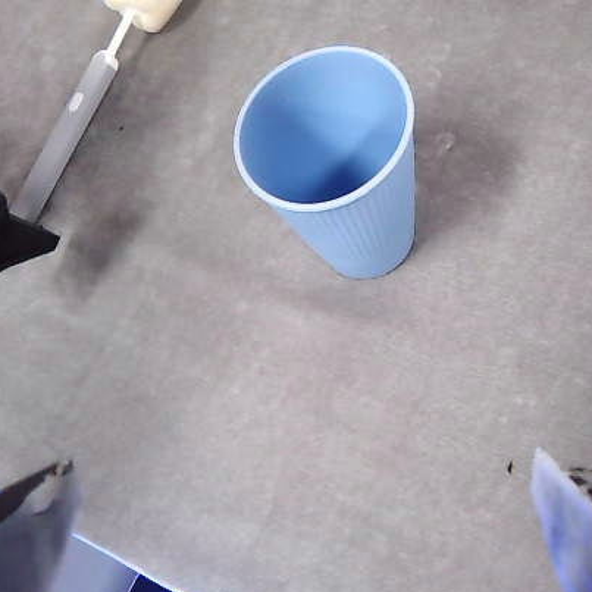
fingertips → the cup:
26 cm
